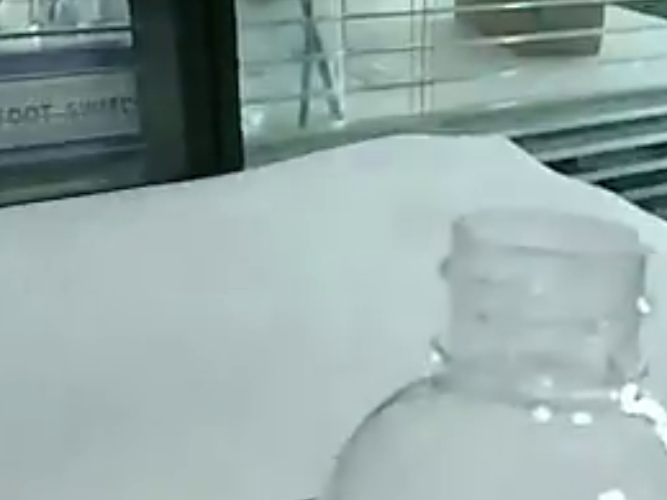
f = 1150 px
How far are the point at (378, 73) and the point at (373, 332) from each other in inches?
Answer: 18.0 inches
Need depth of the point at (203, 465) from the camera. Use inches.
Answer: 16.6 inches
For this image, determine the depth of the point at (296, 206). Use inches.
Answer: 26.9 inches
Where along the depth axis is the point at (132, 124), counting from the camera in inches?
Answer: 32.6 inches
